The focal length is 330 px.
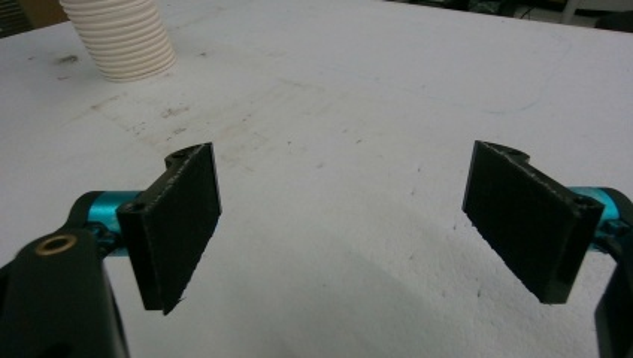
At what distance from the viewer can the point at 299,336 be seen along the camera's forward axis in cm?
12.0

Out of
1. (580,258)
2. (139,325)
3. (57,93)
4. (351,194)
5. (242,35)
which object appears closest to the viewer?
(580,258)

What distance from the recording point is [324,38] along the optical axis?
34.4 cm

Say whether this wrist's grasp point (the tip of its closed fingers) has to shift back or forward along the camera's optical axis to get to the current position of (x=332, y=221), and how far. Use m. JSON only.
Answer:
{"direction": "forward", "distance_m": 0.046}

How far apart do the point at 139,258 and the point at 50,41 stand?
1.631 feet

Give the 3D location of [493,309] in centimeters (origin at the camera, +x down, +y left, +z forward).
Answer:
(4.9, -6.7, 12.2)

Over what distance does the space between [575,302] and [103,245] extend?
0.513 feet

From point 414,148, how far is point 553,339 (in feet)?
0.372

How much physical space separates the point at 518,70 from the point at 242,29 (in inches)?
11.66

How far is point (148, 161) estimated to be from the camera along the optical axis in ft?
0.672

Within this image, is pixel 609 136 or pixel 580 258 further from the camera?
pixel 609 136

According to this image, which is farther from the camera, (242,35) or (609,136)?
(242,35)

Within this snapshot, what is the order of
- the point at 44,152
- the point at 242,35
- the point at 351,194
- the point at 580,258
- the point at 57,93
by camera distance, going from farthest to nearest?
the point at 242,35 > the point at 57,93 > the point at 44,152 > the point at 351,194 > the point at 580,258

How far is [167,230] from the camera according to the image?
75mm

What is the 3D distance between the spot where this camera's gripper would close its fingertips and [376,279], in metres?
0.045

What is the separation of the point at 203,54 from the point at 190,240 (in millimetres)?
299

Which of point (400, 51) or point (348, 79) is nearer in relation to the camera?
point (348, 79)

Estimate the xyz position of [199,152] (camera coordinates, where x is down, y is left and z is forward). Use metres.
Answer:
(-0.008, 0.035, 0.096)

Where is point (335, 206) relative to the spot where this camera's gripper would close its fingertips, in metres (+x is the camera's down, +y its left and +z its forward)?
(0.008, -0.001, 0.053)

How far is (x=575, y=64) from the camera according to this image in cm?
25.9

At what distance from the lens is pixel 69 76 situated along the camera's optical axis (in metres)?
0.319

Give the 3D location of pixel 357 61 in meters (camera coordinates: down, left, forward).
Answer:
(-0.105, -0.037, 0.291)

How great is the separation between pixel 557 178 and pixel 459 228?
0.067 meters

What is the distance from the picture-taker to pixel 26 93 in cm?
29.7

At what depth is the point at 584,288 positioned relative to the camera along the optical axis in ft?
0.410

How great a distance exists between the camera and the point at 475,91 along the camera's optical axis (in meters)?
0.238

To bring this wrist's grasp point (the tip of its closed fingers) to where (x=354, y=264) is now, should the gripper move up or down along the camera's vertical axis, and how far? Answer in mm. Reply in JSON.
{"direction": "down", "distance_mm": 31}
